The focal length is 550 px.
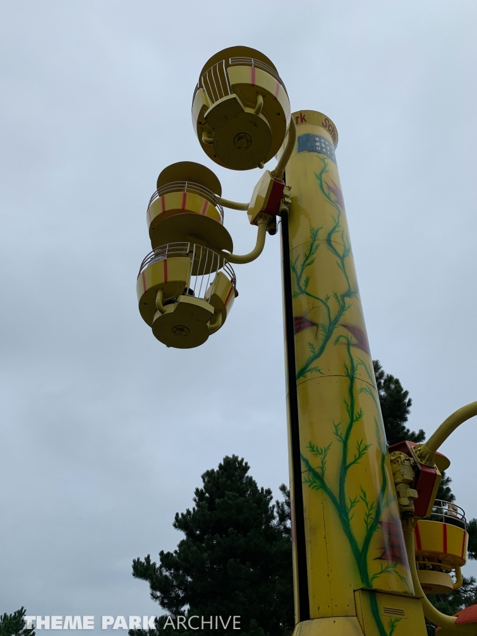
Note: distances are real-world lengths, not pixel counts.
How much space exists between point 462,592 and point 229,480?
346 inches

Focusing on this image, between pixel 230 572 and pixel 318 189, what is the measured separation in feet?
38.9

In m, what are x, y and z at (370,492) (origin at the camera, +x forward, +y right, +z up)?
(6.77, 1.62, -2.13)

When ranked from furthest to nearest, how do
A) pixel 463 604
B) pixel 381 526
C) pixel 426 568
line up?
pixel 463 604 → pixel 426 568 → pixel 381 526

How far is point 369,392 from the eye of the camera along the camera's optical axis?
773 cm

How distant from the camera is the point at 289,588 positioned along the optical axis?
16285 mm

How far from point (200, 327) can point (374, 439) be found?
140 inches

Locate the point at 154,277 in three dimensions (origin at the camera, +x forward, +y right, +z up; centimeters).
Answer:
(903, -137, 66)

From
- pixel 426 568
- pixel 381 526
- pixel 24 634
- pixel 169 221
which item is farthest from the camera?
pixel 24 634

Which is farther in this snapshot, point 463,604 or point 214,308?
point 463,604

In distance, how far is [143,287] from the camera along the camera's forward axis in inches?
362

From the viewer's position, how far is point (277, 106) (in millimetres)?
9340

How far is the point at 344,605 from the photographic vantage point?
19.8 ft

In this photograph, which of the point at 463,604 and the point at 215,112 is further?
the point at 463,604

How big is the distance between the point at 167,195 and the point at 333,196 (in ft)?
10.0

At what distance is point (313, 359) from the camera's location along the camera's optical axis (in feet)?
26.0

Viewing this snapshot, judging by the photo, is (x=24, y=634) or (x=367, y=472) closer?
(x=367, y=472)

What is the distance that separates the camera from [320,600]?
6.20 metres

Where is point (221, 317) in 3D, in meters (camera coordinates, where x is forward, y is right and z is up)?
(9.75, -0.30, 0.02)

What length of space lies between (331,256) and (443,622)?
536cm

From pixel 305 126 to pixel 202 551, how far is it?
13466mm

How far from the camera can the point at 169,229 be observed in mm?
10295

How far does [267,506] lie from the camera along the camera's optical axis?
19259 mm
